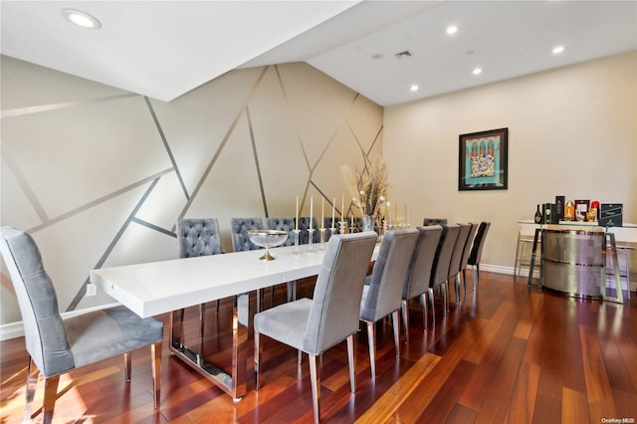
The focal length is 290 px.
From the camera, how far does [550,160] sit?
4.68m

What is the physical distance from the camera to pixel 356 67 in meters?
4.73

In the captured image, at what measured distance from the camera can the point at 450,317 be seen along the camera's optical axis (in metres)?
3.00

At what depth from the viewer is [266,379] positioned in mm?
1851

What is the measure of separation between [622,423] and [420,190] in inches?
191

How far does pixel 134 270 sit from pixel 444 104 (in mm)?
5945

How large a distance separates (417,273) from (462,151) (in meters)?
4.03

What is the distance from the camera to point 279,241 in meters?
2.15

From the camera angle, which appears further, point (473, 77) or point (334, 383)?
point (473, 77)

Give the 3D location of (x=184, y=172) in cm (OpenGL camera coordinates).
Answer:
(-156, 46, -337)

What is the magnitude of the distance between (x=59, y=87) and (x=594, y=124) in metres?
6.67

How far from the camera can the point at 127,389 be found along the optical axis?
1721 mm

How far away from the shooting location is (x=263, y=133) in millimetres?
4176

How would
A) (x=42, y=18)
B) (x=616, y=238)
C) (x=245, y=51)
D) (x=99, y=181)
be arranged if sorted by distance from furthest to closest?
1. (x=616, y=238)
2. (x=99, y=181)
3. (x=245, y=51)
4. (x=42, y=18)

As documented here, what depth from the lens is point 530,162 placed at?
4.86m

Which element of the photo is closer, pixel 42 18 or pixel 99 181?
pixel 42 18

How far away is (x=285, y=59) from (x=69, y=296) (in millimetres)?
3655

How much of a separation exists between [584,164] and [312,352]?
5.22m

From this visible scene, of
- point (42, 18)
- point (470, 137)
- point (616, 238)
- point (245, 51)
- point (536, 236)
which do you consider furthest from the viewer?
point (470, 137)

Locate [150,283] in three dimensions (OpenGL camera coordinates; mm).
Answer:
(-838, -356, -1447)

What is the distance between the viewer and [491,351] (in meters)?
2.25

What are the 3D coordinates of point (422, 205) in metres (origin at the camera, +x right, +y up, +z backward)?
(2.17, 0.13, -6.04)

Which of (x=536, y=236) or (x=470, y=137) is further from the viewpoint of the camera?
(x=470, y=137)
